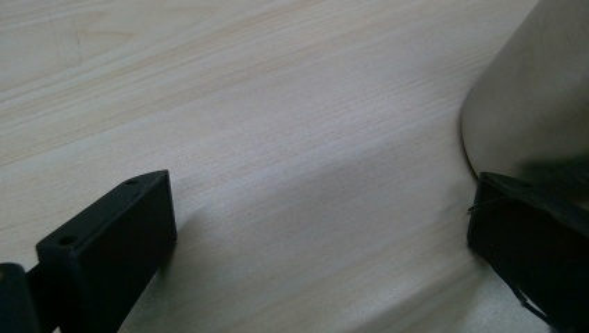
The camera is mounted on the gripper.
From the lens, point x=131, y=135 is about 12 centimeters away.
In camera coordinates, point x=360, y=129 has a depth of 12 centimeters.
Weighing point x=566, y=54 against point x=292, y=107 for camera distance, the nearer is point x=566, y=54.
